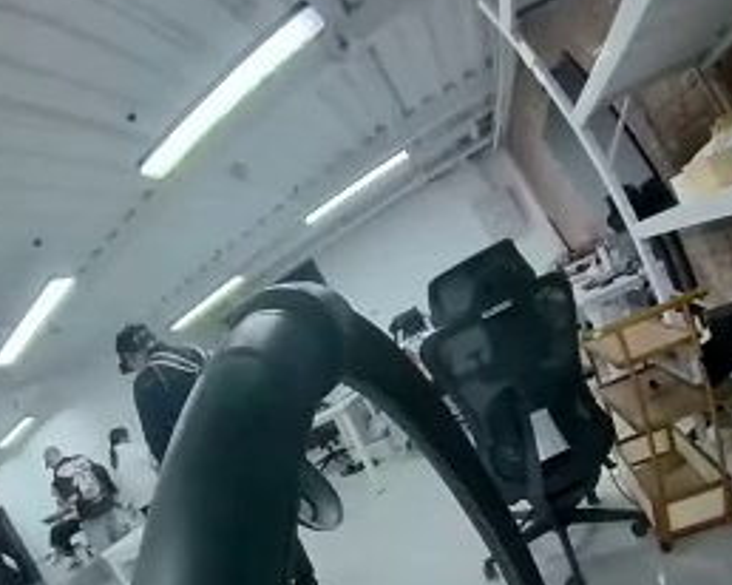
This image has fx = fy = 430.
So how far away from us is the spot at pixel (236, 149) in this picture? (in meters)
3.49 m
Looking at this photo, what's the depth of the spot at pixel (341, 450)? (in meters)
4.67 m
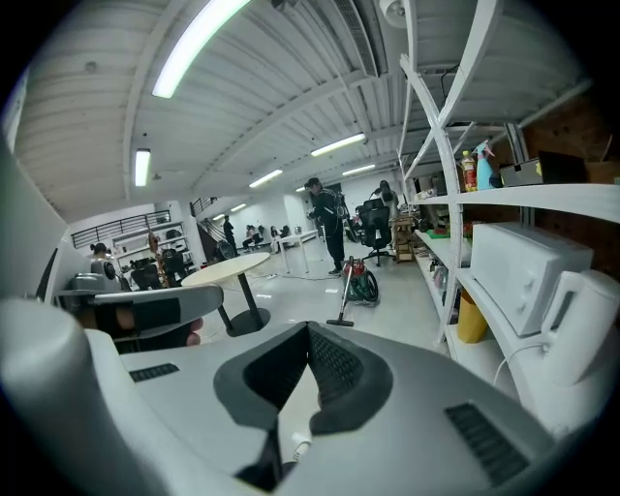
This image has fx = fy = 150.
So how far away from us is the spot at pixel (417, 258) in this picture? (in meters)
1.96 m
Looking at this photo, what's the depth of the spot at pixel (293, 319)? (in meters)
1.59 m
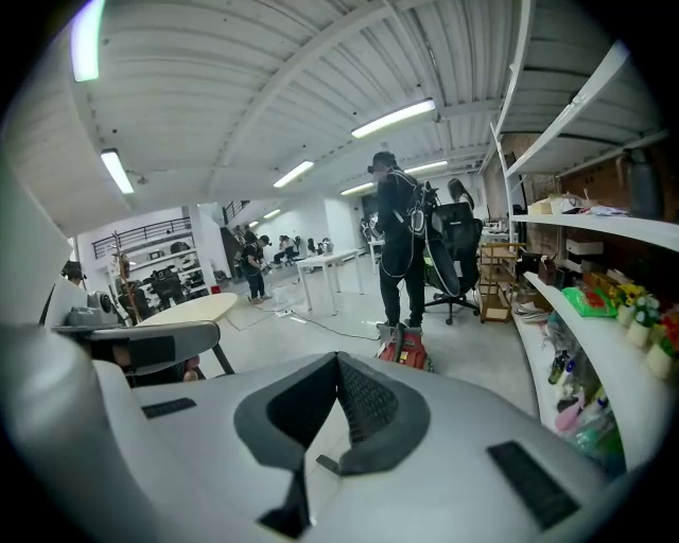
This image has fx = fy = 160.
So how far away from us is the spot at pixel (454, 336) in this picture? (in meters)
1.22 m
Looking at this photo, what's the depth of the spot at pixel (344, 321)? (in meters)
1.91 m
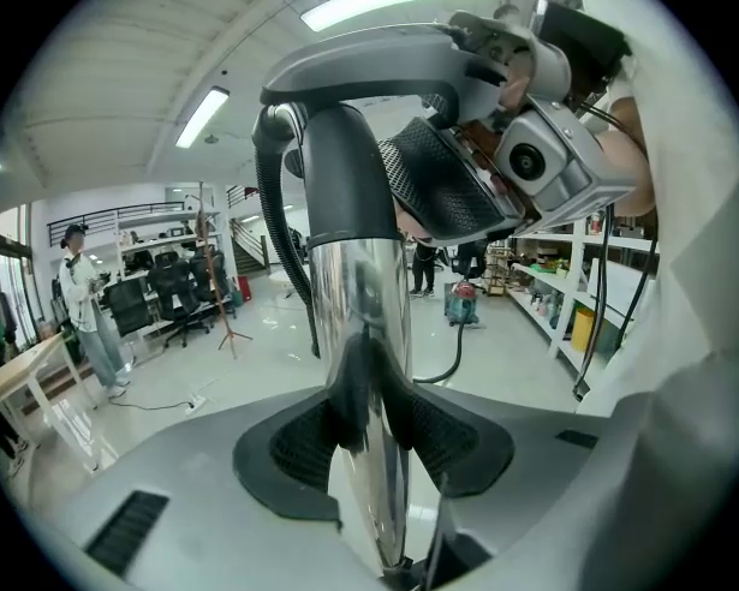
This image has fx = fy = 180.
So how far away from us is the spot at pixel (510, 348) in this picture? (in meters)
1.41 m
Looking at this photo, what's the depth of the spot at pixel (301, 321)? (in meters)
2.31 m
